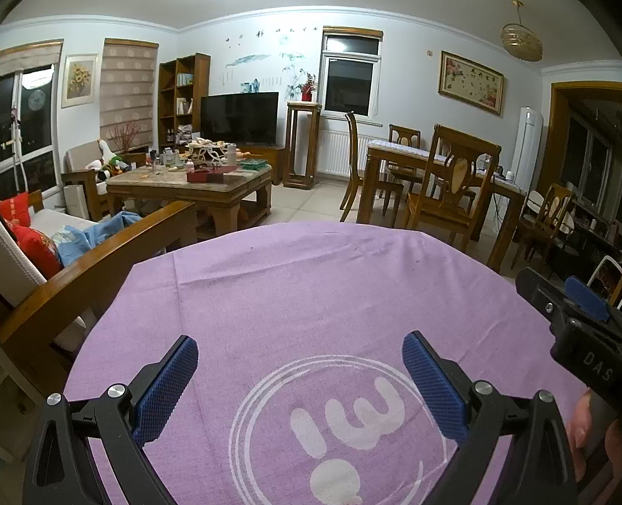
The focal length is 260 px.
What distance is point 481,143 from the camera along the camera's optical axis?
3.658 ft

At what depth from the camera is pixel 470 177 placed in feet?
4.21

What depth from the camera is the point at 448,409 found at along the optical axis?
63 mm

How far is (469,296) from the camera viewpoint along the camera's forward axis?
0.30 m

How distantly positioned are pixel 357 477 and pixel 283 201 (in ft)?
8.92

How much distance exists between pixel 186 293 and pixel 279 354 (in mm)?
129

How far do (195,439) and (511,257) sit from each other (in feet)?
10.16

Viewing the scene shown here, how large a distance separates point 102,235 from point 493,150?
6.374ft

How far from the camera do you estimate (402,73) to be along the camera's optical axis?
2.69 metres

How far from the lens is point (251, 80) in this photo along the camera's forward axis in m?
3.11

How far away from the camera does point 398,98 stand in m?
2.88

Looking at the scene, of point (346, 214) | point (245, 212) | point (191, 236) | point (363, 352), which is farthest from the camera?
point (346, 214)

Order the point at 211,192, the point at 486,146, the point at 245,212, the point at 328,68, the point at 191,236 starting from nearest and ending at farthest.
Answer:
the point at 191,236, the point at 486,146, the point at 211,192, the point at 245,212, the point at 328,68

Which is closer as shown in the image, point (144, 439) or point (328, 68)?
point (144, 439)

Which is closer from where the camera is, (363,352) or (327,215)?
(363,352)

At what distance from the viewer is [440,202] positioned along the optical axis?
1542 mm

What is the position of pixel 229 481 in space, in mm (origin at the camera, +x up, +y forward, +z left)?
(-144, 108, 50)

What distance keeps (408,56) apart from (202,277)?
3.80 m

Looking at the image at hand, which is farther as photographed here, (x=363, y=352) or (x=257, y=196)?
(x=257, y=196)

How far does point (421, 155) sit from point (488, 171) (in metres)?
0.61

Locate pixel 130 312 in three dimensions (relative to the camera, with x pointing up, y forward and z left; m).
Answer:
(-0.061, 0.220, 0.192)

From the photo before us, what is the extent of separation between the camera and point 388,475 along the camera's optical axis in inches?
4.66

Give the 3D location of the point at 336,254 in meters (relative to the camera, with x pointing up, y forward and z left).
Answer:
(-0.003, 0.365, -0.036)
